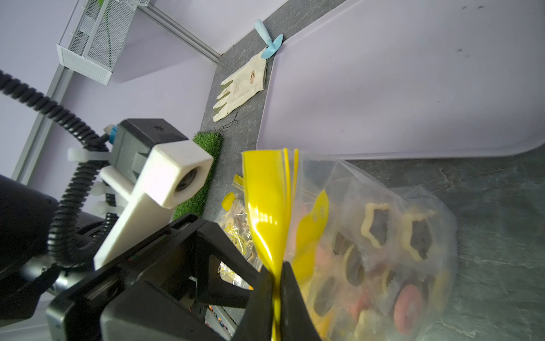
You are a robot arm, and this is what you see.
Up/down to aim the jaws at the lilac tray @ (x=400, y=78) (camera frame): up
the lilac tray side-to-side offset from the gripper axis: right by 6.4 inches
